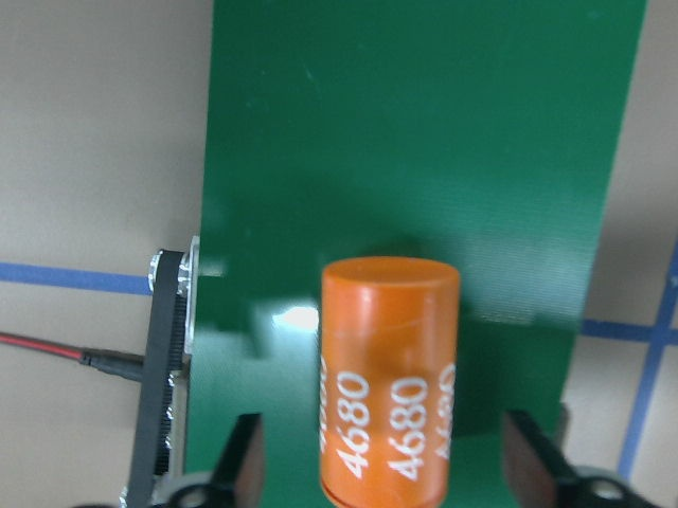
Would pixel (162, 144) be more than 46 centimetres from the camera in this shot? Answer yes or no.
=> No.
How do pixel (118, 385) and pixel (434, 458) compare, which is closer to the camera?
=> Pixel (434, 458).
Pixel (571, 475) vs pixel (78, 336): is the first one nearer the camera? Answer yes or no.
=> Yes.
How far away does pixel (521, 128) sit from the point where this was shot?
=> 17.6 centimetres.
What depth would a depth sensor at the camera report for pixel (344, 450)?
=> 15.8 centimetres.
